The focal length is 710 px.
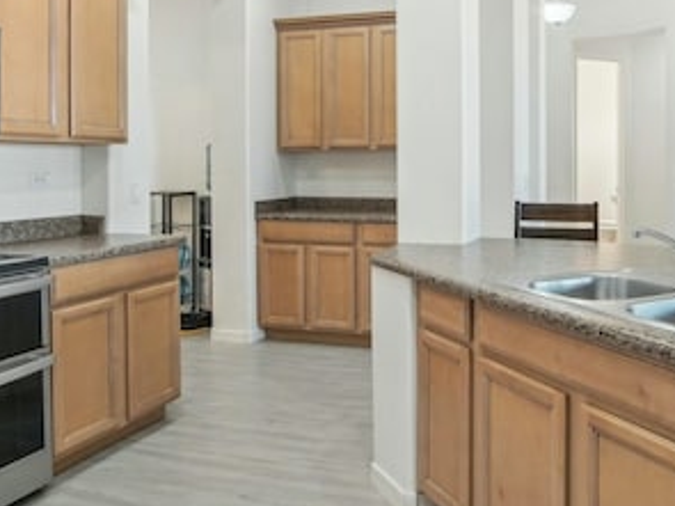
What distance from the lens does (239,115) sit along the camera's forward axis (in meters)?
5.10

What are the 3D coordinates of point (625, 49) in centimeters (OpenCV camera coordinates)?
(318, -223, 725)

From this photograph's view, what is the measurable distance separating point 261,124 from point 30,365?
2.79m

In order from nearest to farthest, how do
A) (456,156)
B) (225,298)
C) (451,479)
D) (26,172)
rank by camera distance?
(451,479)
(456,156)
(26,172)
(225,298)

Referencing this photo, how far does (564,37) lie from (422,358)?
5184mm

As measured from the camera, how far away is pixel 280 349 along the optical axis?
5134 millimetres

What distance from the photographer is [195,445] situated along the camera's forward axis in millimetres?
3459

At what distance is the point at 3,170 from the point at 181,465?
5.14 ft

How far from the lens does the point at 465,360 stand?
7.32 ft

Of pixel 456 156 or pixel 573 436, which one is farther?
pixel 456 156

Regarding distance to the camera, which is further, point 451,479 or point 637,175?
point 637,175

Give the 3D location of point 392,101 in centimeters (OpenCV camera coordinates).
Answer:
(41, -110, 503)

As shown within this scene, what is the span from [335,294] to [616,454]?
11.5 ft

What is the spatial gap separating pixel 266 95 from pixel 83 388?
108 inches

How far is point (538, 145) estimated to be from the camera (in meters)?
4.68

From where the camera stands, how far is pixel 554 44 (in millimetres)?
6693

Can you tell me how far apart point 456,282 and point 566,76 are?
5.22m

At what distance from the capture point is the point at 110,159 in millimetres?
3848

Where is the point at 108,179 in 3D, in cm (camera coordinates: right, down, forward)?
(-116, -40, 385)

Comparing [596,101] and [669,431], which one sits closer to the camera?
[669,431]

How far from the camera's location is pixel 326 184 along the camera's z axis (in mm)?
5619

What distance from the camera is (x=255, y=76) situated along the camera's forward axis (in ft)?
16.8

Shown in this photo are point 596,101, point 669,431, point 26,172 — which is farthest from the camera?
point 596,101
